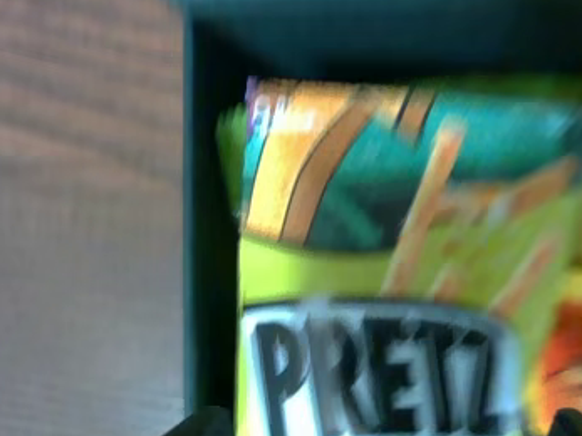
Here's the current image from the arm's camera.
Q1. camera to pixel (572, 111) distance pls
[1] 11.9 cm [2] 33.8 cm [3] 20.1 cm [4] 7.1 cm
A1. [1]

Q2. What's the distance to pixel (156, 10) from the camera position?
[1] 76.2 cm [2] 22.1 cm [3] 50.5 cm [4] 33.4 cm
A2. [2]

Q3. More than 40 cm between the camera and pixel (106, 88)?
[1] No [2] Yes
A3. [1]

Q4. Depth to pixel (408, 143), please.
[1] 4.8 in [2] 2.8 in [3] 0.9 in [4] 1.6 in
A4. [1]

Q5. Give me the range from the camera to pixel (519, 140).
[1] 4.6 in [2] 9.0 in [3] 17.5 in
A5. [1]

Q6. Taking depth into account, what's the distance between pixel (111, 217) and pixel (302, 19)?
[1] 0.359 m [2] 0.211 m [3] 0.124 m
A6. [3]

